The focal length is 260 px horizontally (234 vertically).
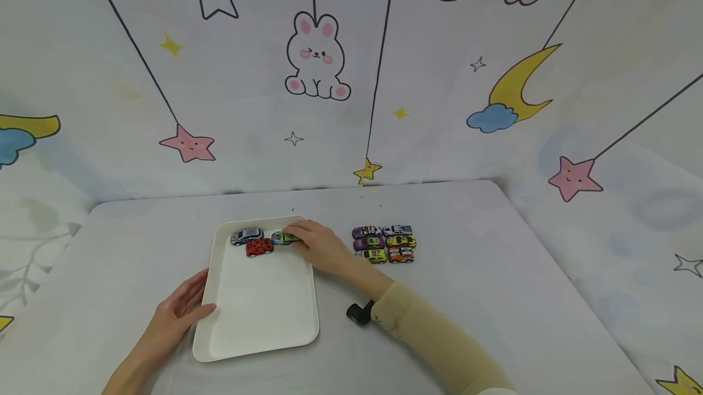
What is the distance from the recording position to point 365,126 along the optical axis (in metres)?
0.54

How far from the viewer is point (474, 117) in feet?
1.80

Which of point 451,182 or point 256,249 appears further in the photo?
point 451,182

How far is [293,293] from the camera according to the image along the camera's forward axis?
47.5cm

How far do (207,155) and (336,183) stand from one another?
293 mm

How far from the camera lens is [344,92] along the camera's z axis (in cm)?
44.6

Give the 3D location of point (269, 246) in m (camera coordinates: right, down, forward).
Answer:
(-0.161, 0.111, 0.523)

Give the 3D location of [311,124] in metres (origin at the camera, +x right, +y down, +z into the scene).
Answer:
(-0.078, -0.164, 0.521)

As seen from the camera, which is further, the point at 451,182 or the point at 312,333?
the point at 451,182

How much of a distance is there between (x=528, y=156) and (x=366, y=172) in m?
0.39

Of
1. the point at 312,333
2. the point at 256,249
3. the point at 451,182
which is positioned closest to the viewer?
the point at 312,333

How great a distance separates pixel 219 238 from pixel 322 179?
0.27 meters

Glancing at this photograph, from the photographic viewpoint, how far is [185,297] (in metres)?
0.43

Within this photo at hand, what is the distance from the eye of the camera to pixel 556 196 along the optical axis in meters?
0.55

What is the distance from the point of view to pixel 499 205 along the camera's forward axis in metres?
0.71

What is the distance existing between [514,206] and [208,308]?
0.72 m

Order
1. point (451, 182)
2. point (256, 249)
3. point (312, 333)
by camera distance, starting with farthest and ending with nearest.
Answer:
1. point (451, 182)
2. point (256, 249)
3. point (312, 333)

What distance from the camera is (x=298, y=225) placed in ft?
1.53

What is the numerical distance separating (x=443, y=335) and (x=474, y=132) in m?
0.46

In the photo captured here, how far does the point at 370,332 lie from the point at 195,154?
0.51 m

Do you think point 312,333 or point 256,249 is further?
point 256,249

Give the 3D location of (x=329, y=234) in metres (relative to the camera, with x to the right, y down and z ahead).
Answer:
(-0.036, 0.073, 0.458)

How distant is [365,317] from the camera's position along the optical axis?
42.0cm
